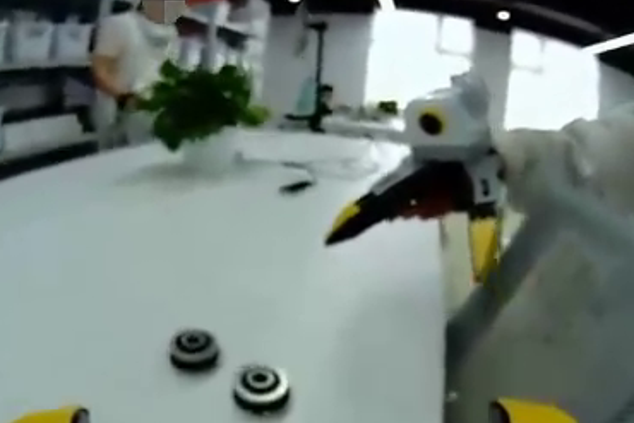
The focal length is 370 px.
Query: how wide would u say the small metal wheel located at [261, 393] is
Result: 4.1 centimeters.
